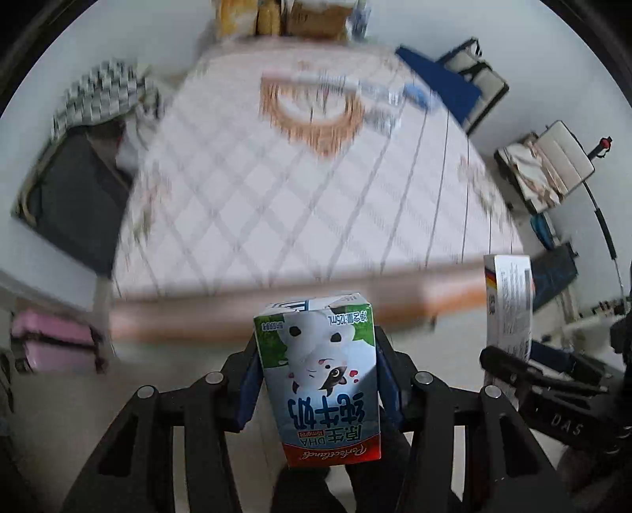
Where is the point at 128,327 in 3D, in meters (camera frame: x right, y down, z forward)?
(-0.249, 0.079, 0.241)

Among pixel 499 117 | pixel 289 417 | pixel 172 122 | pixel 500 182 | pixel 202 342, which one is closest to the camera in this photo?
pixel 289 417

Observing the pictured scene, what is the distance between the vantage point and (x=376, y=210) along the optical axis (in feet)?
1.091

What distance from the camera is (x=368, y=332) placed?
0.092 metres

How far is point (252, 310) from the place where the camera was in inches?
10.63

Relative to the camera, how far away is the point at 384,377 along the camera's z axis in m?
0.085

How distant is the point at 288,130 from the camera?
0.379 m

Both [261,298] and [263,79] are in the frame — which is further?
[263,79]

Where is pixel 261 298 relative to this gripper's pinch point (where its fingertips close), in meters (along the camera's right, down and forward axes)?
(-0.065, 0.000, 0.145)

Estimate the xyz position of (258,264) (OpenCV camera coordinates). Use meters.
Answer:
(-0.071, -0.004, 0.290)

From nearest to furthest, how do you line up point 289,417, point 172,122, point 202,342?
point 289,417
point 202,342
point 172,122

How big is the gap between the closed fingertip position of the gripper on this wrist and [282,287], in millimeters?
158

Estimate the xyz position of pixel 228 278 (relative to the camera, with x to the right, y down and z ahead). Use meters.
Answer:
(-0.107, 0.013, 0.280)

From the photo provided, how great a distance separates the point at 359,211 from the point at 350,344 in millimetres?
265

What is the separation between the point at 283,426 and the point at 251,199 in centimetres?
29.5

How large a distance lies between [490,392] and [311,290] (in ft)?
0.770

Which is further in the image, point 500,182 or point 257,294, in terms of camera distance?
point 500,182

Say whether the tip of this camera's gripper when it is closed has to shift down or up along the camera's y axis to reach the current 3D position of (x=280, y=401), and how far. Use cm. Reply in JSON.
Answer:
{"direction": "down", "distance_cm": 2.2}

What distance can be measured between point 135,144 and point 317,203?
88.9 centimetres

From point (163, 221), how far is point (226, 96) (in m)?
0.335

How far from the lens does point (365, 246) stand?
12.25 inches

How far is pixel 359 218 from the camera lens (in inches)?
12.81

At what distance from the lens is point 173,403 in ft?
0.207

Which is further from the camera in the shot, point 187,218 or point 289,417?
point 187,218

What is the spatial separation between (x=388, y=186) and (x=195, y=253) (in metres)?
0.297

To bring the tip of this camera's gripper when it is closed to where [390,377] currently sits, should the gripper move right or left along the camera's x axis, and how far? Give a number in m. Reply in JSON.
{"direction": "right", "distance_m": 0.027}

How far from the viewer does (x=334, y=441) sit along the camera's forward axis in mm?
91
